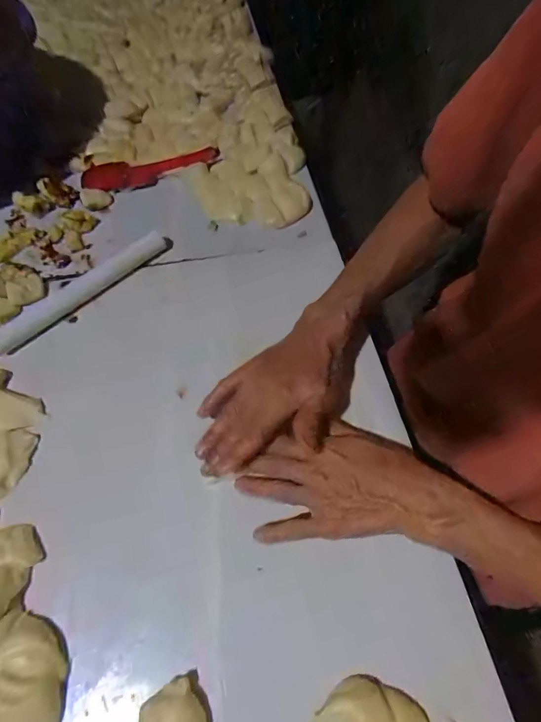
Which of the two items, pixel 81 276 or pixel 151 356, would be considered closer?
pixel 81 276

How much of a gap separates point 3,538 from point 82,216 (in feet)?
1.314

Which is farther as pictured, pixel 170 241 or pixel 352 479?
pixel 170 241

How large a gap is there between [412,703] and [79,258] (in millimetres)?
569

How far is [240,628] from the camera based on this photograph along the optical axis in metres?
0.376

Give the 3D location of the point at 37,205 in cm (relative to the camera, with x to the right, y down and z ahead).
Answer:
(-32.5, -21.7, 54.0)

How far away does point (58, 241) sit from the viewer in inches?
20.33

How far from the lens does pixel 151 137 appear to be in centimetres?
59.5

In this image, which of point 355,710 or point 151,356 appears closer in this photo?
point 355,710

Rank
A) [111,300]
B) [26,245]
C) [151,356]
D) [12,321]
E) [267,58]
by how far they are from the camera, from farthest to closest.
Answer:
[267,58]
[151,356]
[111,300]
[26,245]
[12,321]

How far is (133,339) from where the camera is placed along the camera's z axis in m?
0.639

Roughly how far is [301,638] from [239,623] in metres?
0.061

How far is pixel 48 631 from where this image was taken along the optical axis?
0.308 meters

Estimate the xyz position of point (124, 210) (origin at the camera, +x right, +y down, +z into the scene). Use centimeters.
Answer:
(-21.0, -21.6, 55.8)

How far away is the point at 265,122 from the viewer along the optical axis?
0.649 meters

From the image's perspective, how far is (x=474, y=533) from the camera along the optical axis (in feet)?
0.878

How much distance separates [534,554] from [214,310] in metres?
0.520

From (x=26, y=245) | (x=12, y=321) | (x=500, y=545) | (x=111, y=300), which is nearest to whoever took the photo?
(x=500, y=545)

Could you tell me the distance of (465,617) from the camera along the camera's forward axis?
1.159 feet

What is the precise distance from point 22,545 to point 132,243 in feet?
1.228

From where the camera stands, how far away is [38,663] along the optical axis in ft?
0.946

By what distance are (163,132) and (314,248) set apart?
30.4 cm

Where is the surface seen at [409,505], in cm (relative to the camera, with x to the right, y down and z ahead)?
(10.3, 10.7, 28.6)
